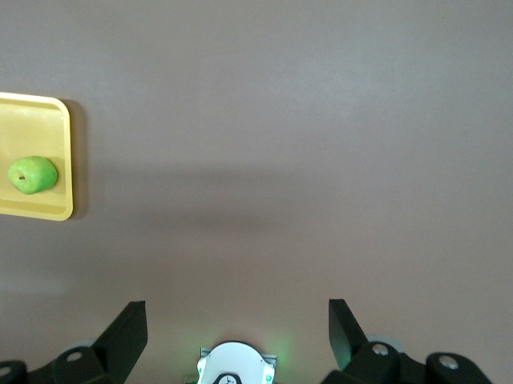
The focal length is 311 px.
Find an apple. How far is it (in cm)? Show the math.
Location: (32, 174)
Edges: (26, 157), (38, 192)
Span in pixels = sqrt((38 - 26)^2 + (192 - 157)^2) = 37 px
True span ≈ 7.6 cm
Depth = focal length * true span / span in pixels = 311 * 7.6 / 37 = 63.9 cm
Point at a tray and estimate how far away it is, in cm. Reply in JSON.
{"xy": [35, 129], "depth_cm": 66.4}
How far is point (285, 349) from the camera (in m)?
0.74
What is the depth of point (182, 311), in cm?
74.4
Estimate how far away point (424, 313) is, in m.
0.69
